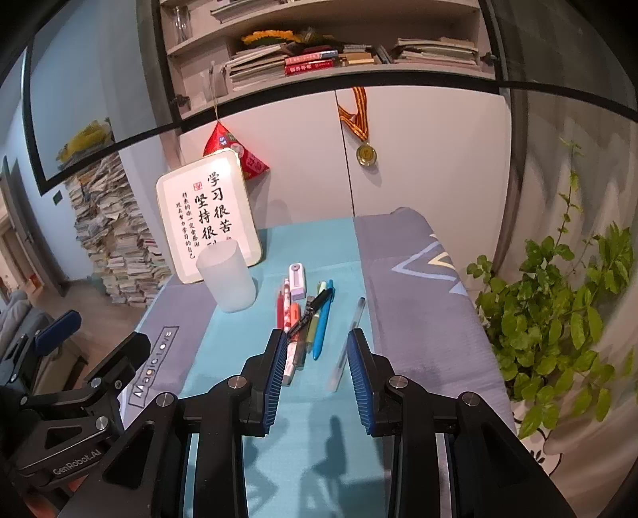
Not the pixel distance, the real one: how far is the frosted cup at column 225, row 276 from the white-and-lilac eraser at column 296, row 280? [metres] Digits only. 0.114
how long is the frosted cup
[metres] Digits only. 0.116
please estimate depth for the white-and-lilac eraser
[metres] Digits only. 0.395
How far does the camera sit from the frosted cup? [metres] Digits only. 0.339
